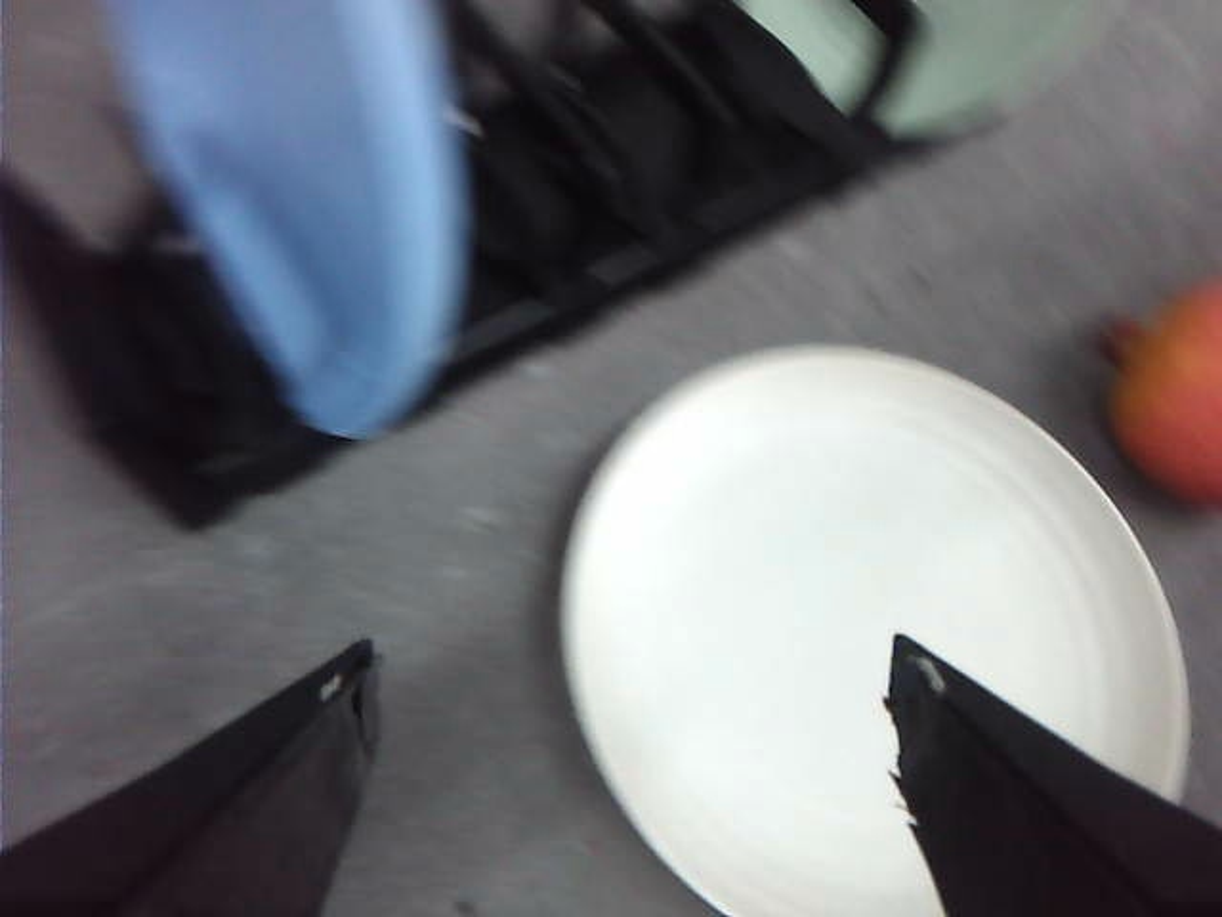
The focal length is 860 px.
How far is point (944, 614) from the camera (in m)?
0.318
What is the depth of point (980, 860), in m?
0.098
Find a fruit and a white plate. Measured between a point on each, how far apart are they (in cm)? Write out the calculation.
Fruit: pixel (1165, 409), depth ≈ 31.4 cm
White plate: pixel (821, 501), depth ≈ 33.1 cm
Difference across the image ≈ 12.4 cm
Depth difference = 33.1 − 31.4 = 1.7 cm
Distance = √(difference across the image² + depth difference²) = √(12.4² + 1.7²) = 12.5 cm
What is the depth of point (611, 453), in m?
0.340
